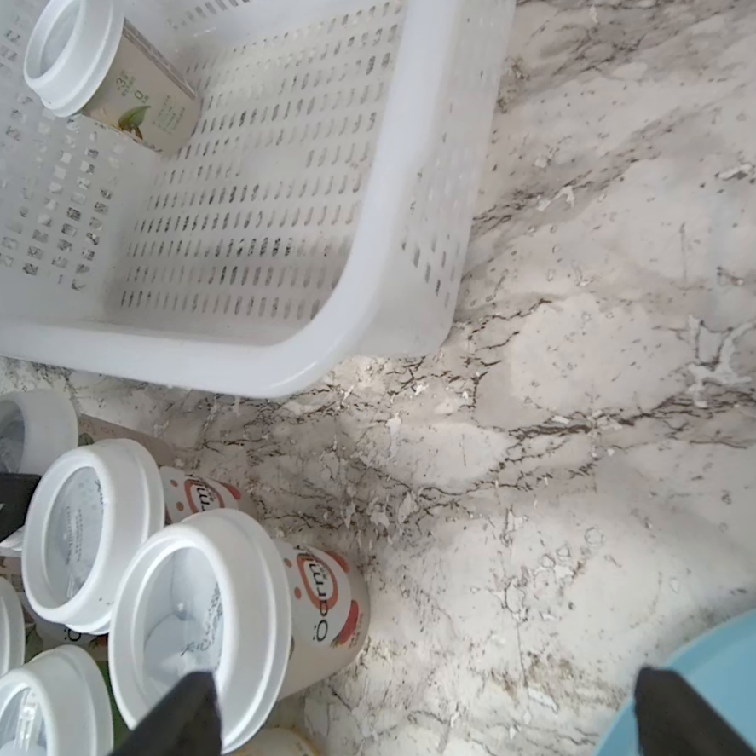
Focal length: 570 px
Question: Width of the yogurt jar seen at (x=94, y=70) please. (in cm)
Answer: About 6.4 centimeters.

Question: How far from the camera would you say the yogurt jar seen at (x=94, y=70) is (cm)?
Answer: It's about 31.4 centimeters away.

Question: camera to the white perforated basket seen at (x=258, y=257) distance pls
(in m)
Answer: I'd estimate 0.321 meters.

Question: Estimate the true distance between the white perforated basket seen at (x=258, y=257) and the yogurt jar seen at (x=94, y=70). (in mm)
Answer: Straight line: 130 millimeters.

